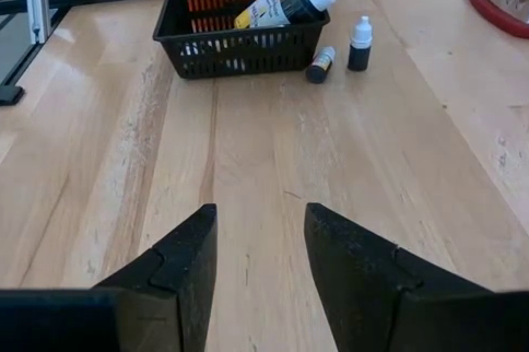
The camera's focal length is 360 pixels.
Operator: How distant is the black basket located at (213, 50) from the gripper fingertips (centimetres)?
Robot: I'd put it at 25.0 centimetres.
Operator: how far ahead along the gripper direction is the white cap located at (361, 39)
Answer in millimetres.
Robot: I'd say 230 millimetres.
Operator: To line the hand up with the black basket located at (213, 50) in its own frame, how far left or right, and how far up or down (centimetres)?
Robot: Move the gripper 2.2 centimetres to the left and 3.2 centimetres up.
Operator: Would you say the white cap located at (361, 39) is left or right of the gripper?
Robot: Going by the photo, right.
